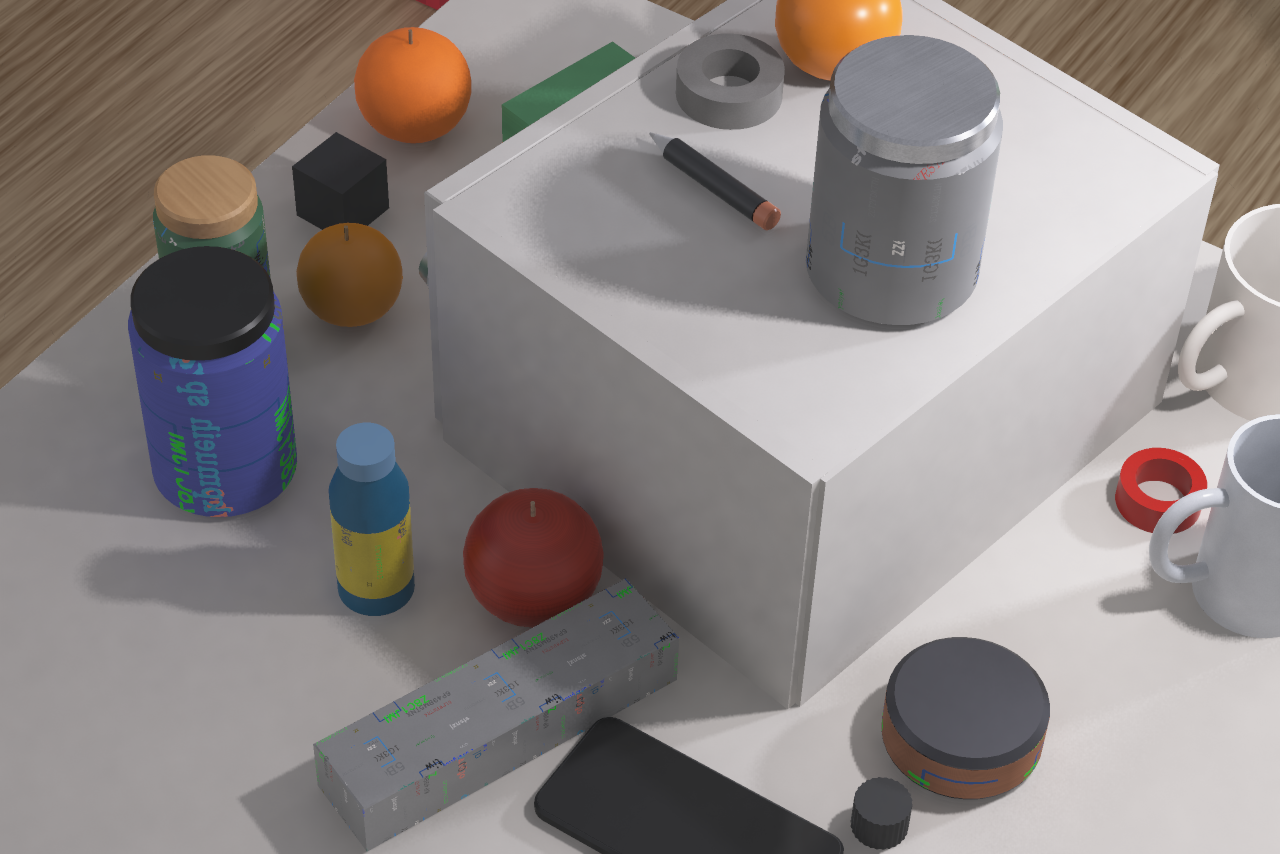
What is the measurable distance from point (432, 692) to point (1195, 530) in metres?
0.449

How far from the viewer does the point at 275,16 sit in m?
2.978

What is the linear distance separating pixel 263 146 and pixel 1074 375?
5.100 feet

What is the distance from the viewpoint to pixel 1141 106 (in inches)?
114.52

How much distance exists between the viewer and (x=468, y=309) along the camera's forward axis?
1.426m

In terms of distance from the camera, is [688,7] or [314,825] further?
[688,7]

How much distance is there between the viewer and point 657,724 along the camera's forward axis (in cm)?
139.7

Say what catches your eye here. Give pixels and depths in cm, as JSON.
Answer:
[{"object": "mug", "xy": [1241, 322], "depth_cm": 151.4}, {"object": "cube", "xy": [340, 184], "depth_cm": 161.5}]

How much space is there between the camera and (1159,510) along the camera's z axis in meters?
1.482

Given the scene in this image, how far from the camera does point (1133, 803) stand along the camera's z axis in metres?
1.370

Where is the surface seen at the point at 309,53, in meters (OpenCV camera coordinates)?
(-0.366, -0.414, 2.936)

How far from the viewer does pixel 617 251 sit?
4.526ft

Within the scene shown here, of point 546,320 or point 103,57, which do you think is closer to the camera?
point 546,320

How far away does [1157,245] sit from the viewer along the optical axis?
1.424 metres

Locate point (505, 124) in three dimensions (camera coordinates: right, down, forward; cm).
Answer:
(-8.4, -18.9, 165.9)

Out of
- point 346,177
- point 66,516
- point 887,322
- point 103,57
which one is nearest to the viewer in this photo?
point 887,322

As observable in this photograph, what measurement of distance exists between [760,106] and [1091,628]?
337mm

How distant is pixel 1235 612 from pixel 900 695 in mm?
204
